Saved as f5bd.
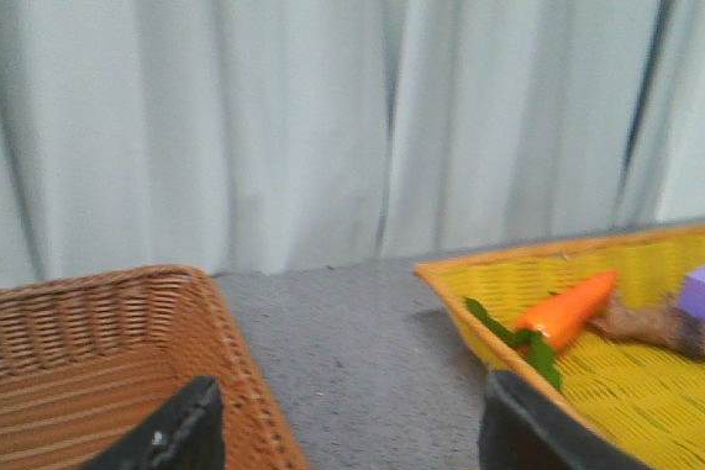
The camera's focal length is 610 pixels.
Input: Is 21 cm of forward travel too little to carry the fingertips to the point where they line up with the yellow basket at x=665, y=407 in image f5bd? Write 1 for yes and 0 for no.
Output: 1
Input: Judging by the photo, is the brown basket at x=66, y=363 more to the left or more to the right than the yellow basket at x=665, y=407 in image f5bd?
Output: left
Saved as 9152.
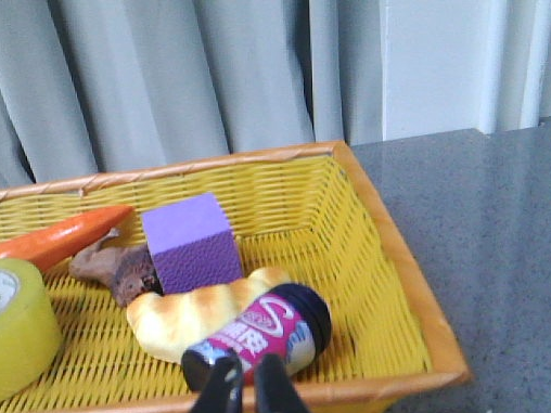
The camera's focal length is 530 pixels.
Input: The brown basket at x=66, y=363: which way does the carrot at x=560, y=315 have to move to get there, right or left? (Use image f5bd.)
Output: left
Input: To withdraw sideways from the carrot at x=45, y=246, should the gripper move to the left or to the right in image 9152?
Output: right
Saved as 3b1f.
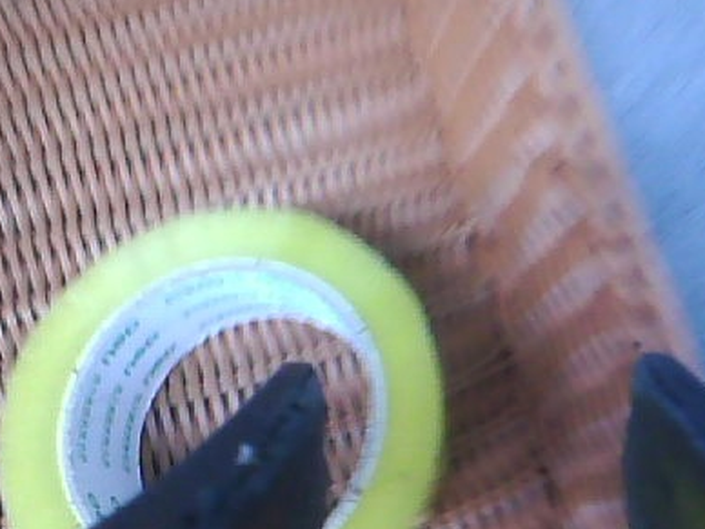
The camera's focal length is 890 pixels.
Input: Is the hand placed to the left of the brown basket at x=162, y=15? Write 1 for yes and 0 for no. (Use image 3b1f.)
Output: 0
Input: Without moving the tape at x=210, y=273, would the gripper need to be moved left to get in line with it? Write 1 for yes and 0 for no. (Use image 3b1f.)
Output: 1
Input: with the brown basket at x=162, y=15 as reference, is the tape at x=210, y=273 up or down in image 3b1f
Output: down
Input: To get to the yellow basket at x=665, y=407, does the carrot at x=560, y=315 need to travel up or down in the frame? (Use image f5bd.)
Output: down
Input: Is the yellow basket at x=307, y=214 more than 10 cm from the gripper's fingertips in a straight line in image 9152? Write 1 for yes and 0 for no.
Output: 1
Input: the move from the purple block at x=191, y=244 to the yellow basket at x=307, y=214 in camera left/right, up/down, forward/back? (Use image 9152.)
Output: 9.1 cm to the right; 2.7 cm up; 9.1 cm forward
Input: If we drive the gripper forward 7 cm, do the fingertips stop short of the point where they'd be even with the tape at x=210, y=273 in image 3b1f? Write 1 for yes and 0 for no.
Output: 1
